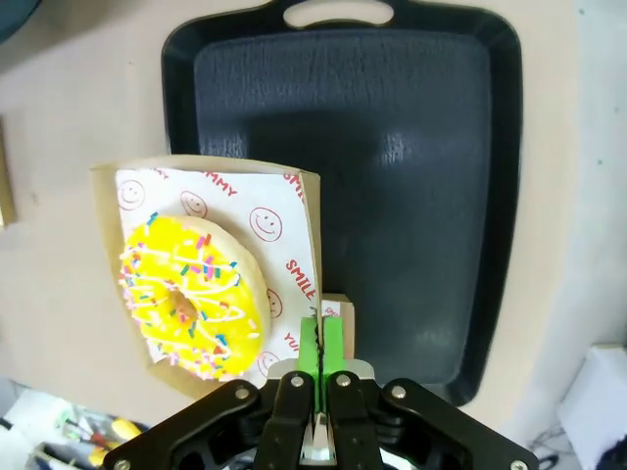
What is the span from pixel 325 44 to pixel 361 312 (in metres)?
0.242

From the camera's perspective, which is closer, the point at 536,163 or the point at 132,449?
the point at 132,449

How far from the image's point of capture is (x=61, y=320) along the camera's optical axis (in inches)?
15.66

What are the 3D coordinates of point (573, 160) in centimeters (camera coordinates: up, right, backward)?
(7.7, 24.1, -26.3)

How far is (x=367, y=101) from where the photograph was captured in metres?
0.266

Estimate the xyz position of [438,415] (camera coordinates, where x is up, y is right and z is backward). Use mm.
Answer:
(-47, 33, -84)

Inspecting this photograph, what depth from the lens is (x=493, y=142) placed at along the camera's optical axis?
10.39 inches

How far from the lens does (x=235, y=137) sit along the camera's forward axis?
0.286m

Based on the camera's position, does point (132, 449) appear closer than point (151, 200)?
Yes

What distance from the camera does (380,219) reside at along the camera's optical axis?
11.82 inches

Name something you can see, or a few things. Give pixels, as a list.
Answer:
- yellow donut (192,293)

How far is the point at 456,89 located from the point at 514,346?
0.903 ft

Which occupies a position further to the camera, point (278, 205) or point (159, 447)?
point (278, 205)

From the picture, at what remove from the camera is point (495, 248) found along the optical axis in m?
0.286

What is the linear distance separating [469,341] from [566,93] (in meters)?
0.261

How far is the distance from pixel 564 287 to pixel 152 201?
1.543 meters

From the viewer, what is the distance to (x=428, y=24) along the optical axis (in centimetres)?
23.4

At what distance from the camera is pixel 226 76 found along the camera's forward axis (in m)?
0.268
